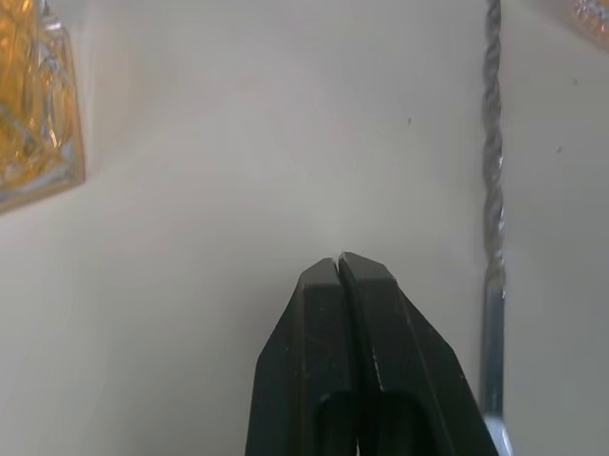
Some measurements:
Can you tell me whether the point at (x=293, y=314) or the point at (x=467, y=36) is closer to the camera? The point at (x=293, y=314).
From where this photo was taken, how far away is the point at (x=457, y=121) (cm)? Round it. 13 centimeters.
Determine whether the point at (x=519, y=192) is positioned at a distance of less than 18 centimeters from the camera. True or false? True.
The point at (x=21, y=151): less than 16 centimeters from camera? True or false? True.
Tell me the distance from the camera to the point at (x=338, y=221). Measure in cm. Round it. 12 centimeters.
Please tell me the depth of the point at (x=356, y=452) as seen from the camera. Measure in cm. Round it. 6 centimeters.
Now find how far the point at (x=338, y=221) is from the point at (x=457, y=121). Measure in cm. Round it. 5 centimeters.
